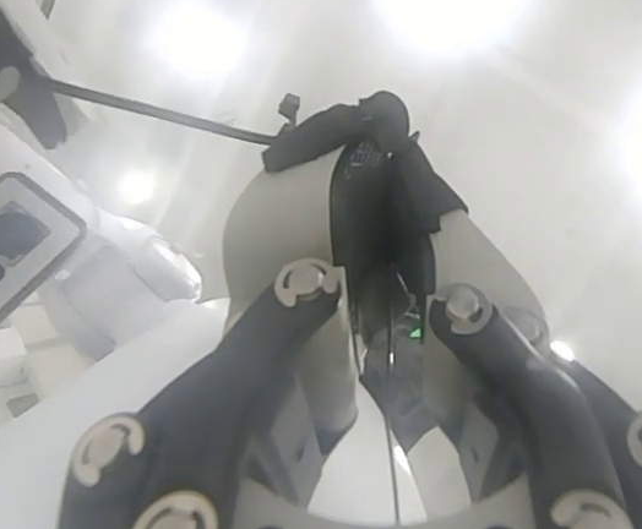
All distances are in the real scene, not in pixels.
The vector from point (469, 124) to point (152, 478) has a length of 277.9 cm.
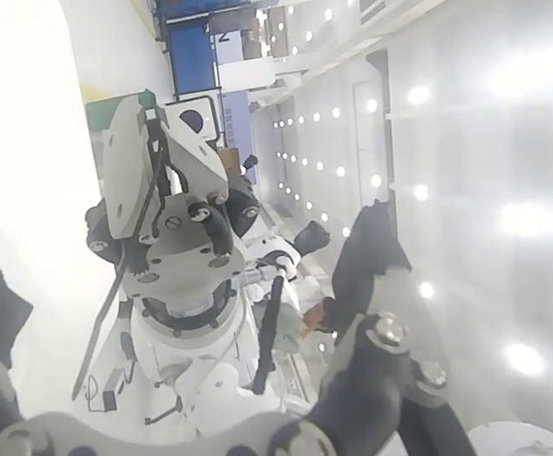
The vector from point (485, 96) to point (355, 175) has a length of 209.5 cm.
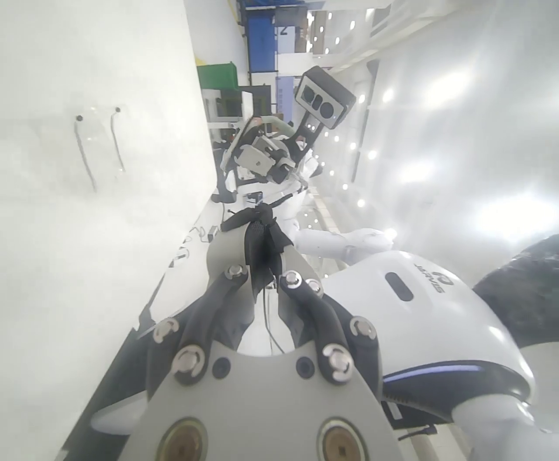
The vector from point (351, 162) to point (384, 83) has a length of 193.9 cm.
